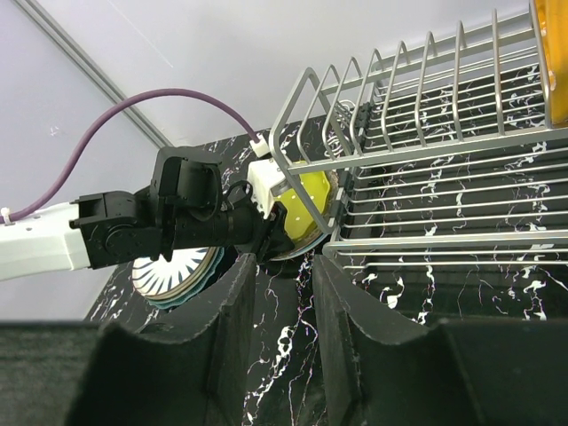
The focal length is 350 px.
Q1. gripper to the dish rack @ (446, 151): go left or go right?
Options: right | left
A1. right

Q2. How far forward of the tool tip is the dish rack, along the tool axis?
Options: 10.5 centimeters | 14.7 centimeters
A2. 14.7 centimeters

